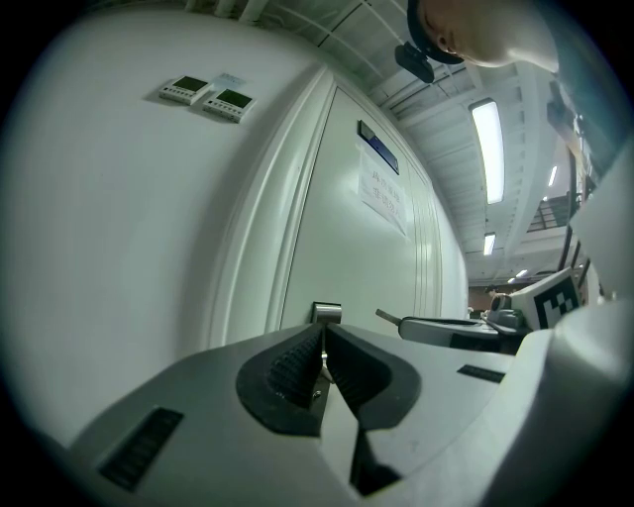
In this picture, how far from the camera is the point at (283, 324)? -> Depth: 235 mm.
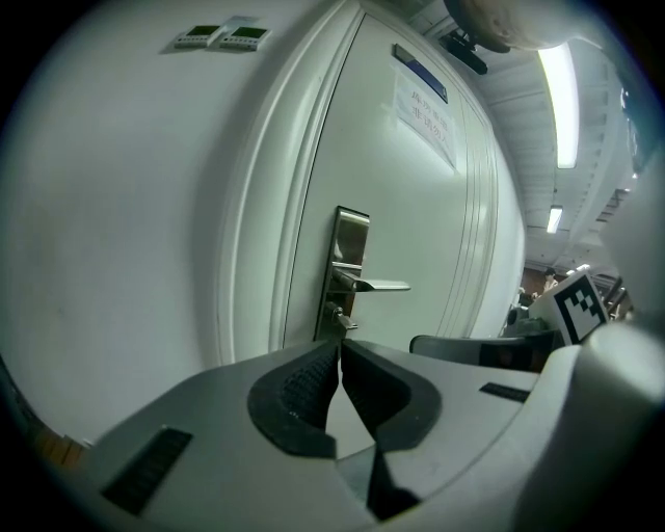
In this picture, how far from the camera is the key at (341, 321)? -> Depth: 298 mm.
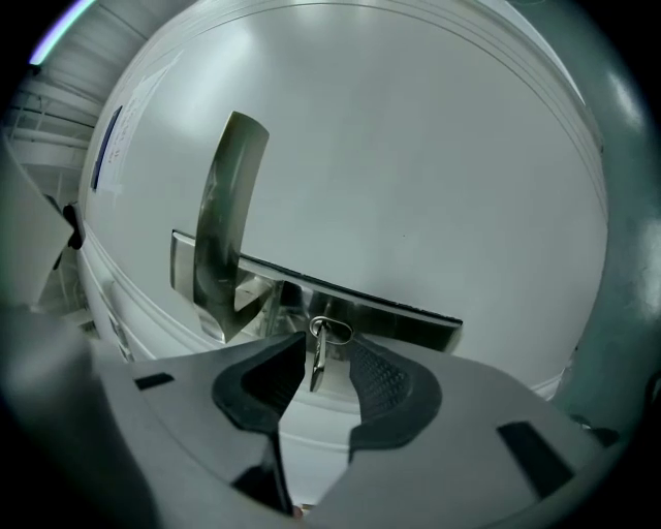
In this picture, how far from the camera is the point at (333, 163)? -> Depth: 108 mm.
